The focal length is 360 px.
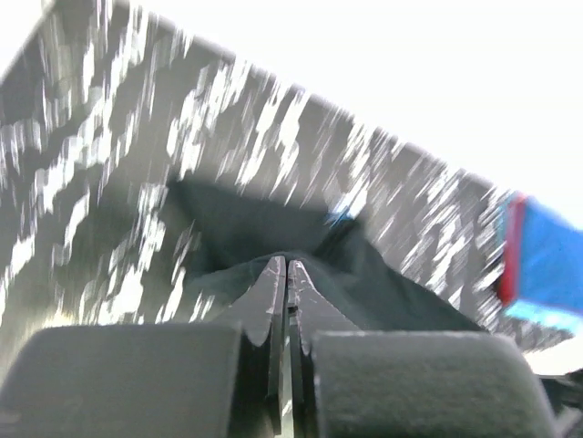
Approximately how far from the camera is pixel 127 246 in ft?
1.496

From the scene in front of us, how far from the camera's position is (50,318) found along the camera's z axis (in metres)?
0.405

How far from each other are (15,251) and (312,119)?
1.538 ft

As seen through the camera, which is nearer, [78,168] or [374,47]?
[78,168]

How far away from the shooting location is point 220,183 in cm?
52.7

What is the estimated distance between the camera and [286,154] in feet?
1.916

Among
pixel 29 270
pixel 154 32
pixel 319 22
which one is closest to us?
pixel 29 270

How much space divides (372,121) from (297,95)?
15.0 centimetres

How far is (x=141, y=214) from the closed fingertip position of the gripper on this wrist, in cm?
38.1

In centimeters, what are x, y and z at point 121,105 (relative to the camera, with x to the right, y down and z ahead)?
(-24.2, -16.5, 49.8)

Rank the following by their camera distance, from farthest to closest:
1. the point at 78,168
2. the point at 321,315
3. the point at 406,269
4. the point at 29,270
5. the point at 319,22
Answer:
1. the point at 406,269
2. the point at 319,22
3. the point at 78,168
4. the point at 29,270
5. the point at 321,315

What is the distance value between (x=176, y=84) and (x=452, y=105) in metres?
0.441

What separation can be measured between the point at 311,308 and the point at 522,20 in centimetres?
50.3

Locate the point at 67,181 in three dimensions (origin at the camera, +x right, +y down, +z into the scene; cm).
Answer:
(-28.6, -5.2, 44.7)

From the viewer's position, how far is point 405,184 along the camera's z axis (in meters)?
0.673

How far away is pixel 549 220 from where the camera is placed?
2.430ft

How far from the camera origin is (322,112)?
2.086 feet

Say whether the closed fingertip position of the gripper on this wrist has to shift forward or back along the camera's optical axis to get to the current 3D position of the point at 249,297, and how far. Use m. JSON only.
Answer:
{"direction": "back", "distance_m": 0.048}

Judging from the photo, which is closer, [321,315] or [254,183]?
[321,315]

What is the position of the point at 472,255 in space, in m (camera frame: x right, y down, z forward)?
(0.353, 0.066, 0.695)

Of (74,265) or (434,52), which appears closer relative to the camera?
(74,265)

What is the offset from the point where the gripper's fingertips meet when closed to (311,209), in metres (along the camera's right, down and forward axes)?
(0.031, -0.040, 0.428)

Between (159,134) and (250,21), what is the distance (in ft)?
0.694

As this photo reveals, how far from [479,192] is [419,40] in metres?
0.397

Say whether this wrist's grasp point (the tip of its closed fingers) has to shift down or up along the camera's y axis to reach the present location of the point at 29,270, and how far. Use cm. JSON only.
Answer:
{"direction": "down", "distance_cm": 3.7}

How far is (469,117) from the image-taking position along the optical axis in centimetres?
59.2

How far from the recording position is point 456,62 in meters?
0.498
